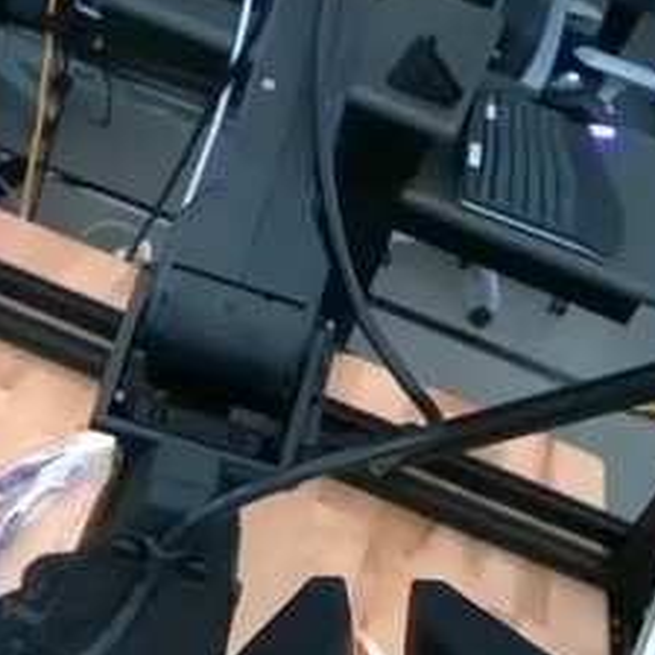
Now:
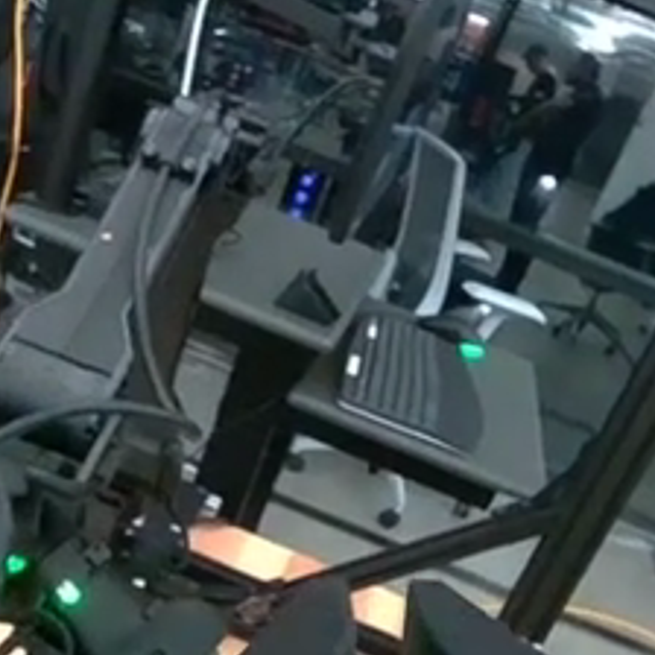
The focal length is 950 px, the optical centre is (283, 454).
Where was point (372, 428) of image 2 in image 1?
[500, 230]
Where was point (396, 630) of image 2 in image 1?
[538, 481]
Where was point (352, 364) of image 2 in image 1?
[473, 153]
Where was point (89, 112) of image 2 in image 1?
out of view
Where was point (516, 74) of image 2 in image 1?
out of view
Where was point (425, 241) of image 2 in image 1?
out of view
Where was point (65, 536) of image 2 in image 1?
moved
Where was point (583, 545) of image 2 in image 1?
out of view
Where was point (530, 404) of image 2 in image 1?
out of view
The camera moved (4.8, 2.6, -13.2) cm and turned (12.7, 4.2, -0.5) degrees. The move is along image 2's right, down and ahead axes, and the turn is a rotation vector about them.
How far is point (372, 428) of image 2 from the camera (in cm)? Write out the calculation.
Match in image 1: (500, 230)
Lens distortion: small
With the camera's turn undone = (500, 230) rotated by (-12.7, -4.2, 0.5) degrees = (424, 448)
Disparity in x = 424 - 372 = 52 px
Pixels from centre = 424 - 283 = 141 px
Depth = (focal length * move right - pixels from centre * move ahead) / disparity = (950 * 4.8 - 141 * (-13.2)) / 52 = (4560 - (-1861.2)) / 52 = 6421.2 / 52 = 123.5 cm
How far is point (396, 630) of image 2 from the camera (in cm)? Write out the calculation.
Match in image 1: (538, 481)
Lens distortion: small
With the camera's turn undone = (538, 481) rotated by (-12.7, -4.2, 0.5) degrees = (470, 696)
Disparity in x = 470 - 396 = 74 px
Pixels from centre = 470 - 283 = 187 px
Depth = (focal length * move right - pixels from centre * move ahead) / disparity = (950 * 4.8 - 187 * (-13.2)) / 74 = (4560 - (-2468.4)) / 74 = 7028.4 / 74 = 95.0 cm
